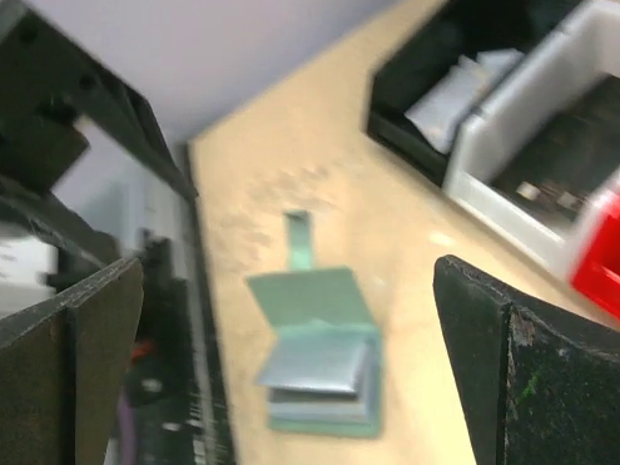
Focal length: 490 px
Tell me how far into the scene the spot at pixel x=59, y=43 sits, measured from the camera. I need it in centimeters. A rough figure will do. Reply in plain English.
It's roughly 21cm from the lens.
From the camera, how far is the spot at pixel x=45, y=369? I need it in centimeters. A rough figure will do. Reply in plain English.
It's roughly 9cm from the lens.
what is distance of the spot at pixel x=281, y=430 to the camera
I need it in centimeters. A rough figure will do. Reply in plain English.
About 44cm from the camera.
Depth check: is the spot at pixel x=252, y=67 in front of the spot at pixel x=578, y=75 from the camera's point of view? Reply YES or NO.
NO
